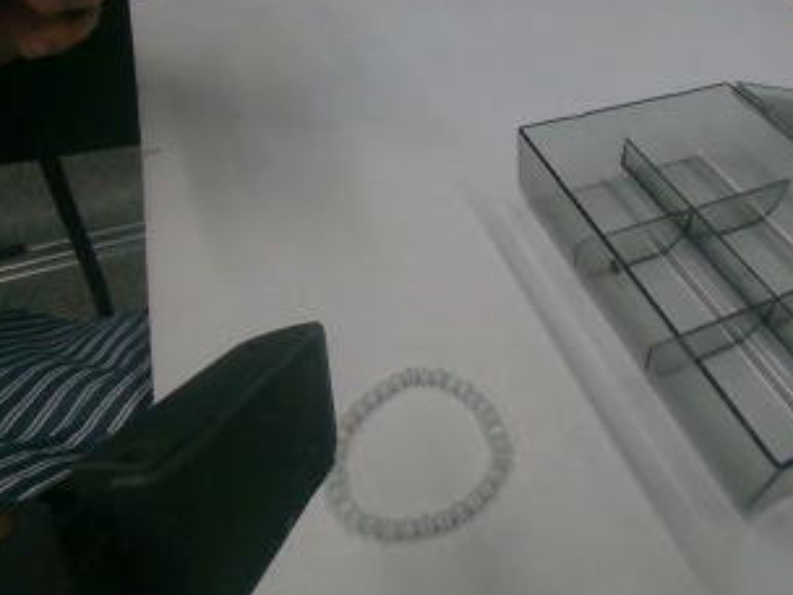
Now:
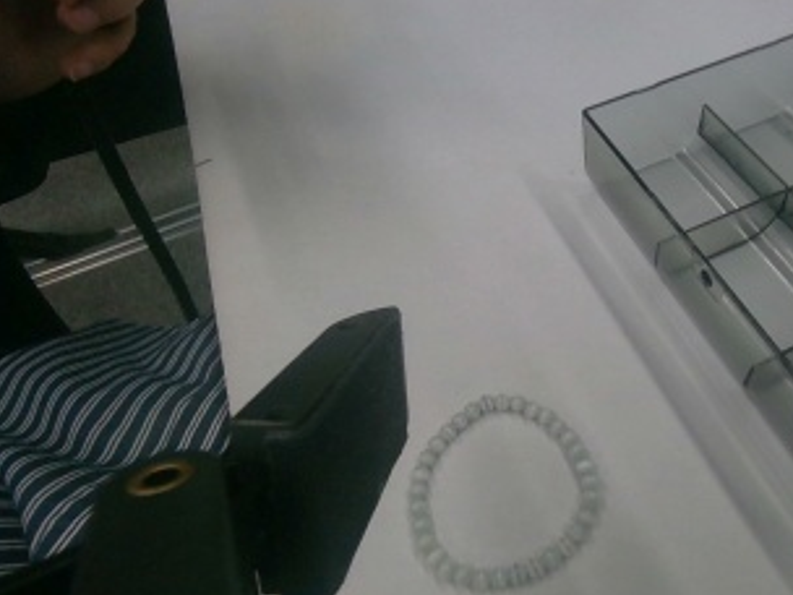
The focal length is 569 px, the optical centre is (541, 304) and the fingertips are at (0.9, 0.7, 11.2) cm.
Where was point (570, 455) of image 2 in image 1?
[484, 422]
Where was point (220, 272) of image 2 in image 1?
[157, 257]
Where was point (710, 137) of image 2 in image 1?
[632, 168]
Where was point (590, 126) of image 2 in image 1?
[525, 143]
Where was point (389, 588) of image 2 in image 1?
[299, 535]
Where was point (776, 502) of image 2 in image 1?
[668, 470]
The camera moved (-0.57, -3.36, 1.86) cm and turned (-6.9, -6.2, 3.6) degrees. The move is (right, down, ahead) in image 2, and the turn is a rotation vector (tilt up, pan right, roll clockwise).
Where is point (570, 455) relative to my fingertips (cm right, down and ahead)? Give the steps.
Same point in image 1: (484, 422)
Lens distortion: small
Without the rotation = (484, 422) rotated by (6.9, 6.2, -3.6) degrees = (551, 353)
Parallax in y = 353 - 455 = -102 px
Pixels from centre = 353 - 304 = 49 px
Depth = (focal length · move down - pixels from centre · move ahead) / parallax = (569 · (-3.36) - 49 · 1.86) / (-102) = (-1911.84 - 91.14) / (-102) = -2002.98 / (-102) = 19.6 cm
Right of the camera = (x - centre x) · depth / focal length = (570 - 541) · 19.6 / 569 = 1.0 cm
Down from the camera = (y - centre y) · depth / focal length = (455 - 304) · 19.6 / 569 = 5.2 cm
From the fingertips = (right, down, depth) - fingertips = (1.0, 5.2, 19.6) - (0.9, 0.7, 11.2) = (0.1, 4.5, 8.4) cm
Between the fingers? no
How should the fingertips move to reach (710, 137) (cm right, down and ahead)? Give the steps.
Same point in image 1: (632, 168)
Lens distortion: small
Without the rotation = (632, 168) rotated by (6.9, 6.2, -3.6) degrees = (690, 81)
Parallax in y = 81 - 137 = -56 px
Pixels from centre = 81 - 304 = -223 px
Depth = (focal length · move down - pixels from centre · move ahead) / parallax = (569 · (-3.36) - (-223) · 1.86) / (-56) = (-1911.84 - (-414.78)) / (-56) = -1497.06 / (-56) = 26.7 cm
Right of the camera = (x - centre x) · depth / focal length = (710 - 541) · 26.7 / 569 = 7.9 cm
Down from the camera = (y - centre y) · depth / focal length = (137 - 304) · 26.7 / 569 = -7.8 cm
From the fingertips = (right, down, depth) - fingertips = (7.9, -7.8, 26.7) - (0.9, 0.7, 11.2) = (7.0, -8.5, 15.5) cm
Between the fingers? no
